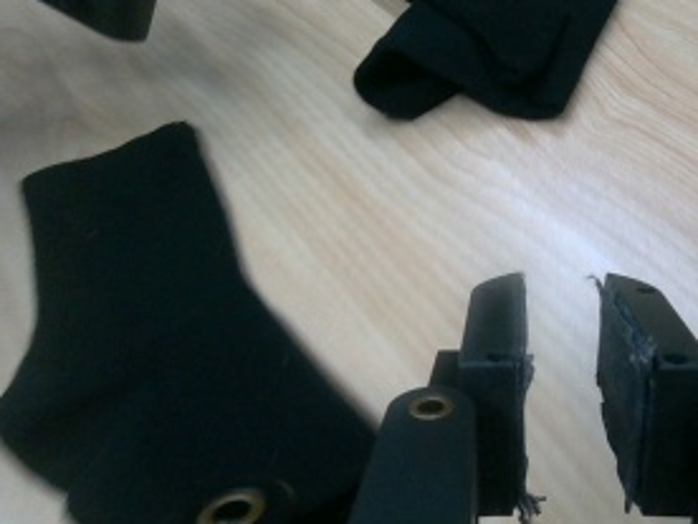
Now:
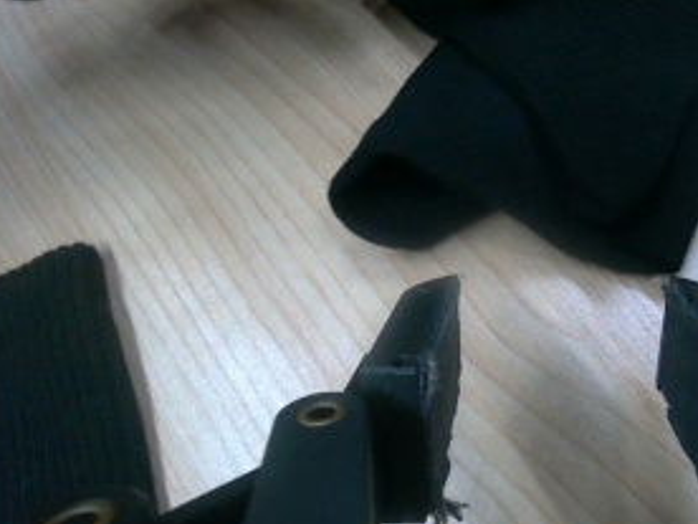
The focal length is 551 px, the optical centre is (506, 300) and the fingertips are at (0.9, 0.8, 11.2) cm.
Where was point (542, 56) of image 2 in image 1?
[481, 3]
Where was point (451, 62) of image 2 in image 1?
[424, 9]
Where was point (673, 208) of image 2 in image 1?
[557, 80]
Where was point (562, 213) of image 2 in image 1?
[491, 89]
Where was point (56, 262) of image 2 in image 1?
[169, 139]
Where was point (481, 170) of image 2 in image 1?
[444, 64]
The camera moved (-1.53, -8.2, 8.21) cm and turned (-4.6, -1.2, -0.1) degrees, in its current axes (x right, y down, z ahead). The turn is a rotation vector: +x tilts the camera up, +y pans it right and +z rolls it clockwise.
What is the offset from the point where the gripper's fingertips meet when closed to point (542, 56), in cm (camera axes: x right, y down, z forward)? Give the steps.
Same point in image 1: (481, 3)
Lens distortion: small
Corrected for the turn = (481, 3) rotated by (4.6, 1.2, 0.1) degrees = (492, -57)
Shift in y = -57 - 56 = -113 px
Pixels from centre = -57 - 300 = -357 px
Depth = (focal length · move down - pixels from centre · move ahead) / shift = (551 · (-8.2) - (-357) · 8.21) / (-113) = (-4518.2 - (-2930.97)) / (-113) = -1587.23 / (-113) = 14.0 cm
Right of the camera = (x - centre x) · depth / focal length = (542 - 506) · 14.0 / 551 = 0.9 cm
Down from the camera = (y - centre y) · depth / focal length = (56 - 300) · 14.0 / 551 = -6.2 cm
Offset = (right, down, depth) - fingertips = (0.9, -6.2, 14.0) - (0.9, 0.8, 11.2) = (0.0, -7.0, 2.8) cm
Between the fingers? no
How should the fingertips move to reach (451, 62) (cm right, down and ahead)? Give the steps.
Same point in image 1: (424, 9)
Lens distortion: small
Corrected for the turn = (424, 9) rotated by (4.6, 1.2, 0.1) degrees = (433, -49)
Shift in y = -49 - 62 = -111 px
Pixels from centre = -49 - 300 = -349 px
Depth = (focal length · move down - pixels from centre · move ahead) / shift = (551 · (-8.2) - (-349) · 8.21) / (-111) = (-4518.2 - (-2865.29)) / (-111) = -1652.91 / (-111) = 14.9 cm
Right of the camera = (x - centre x) · depth / focal length = (451 - 506) · 14.9 / 551 = -1.5 cm
Down from the camera = (y - centre y) · depth / focal length = (62 - 300) · 14.9 / 551 = -6.4 cm
Offset = (right, down, depth) - fingertips = (-1.5, -6.4, 14.9) - (0.9, 0.8, 11.2) = (-2.4, -7.2, 3.7) cm
Between the fingers? no
